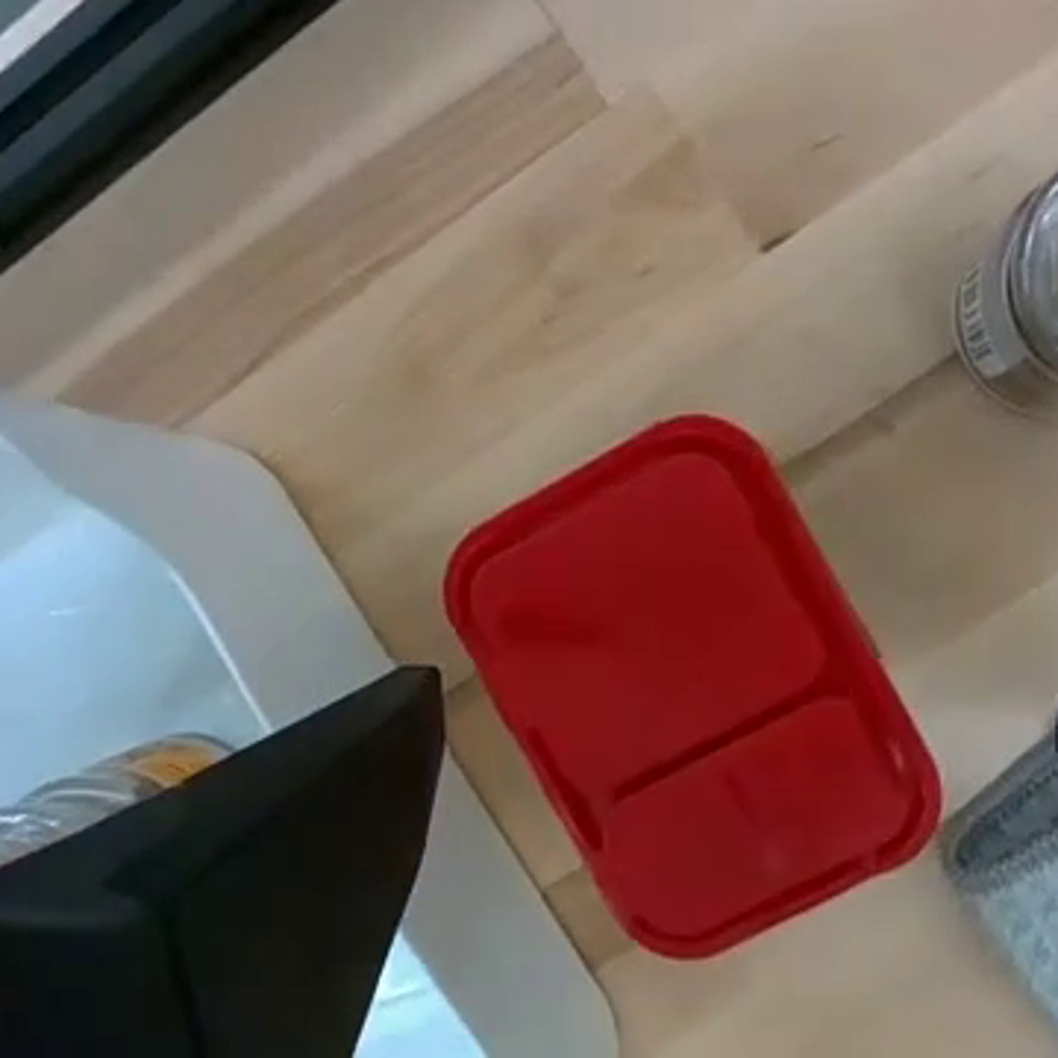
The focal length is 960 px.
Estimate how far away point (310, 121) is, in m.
0.21
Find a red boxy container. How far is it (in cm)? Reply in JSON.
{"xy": [703, 715], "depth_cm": 12.3}
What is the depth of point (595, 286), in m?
0.20
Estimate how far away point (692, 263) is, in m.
0.20
